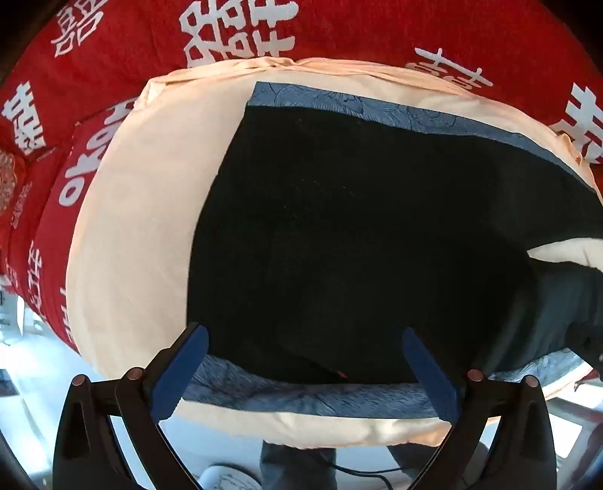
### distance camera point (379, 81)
28.6 cm.

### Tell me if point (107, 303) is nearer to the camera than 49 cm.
Yes.

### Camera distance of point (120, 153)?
27.5 cm.

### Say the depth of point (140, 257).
21.7 cm.

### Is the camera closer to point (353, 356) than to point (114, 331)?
Yes.

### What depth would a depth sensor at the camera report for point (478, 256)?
19.1 cm.

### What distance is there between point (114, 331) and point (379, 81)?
52.8 cm.

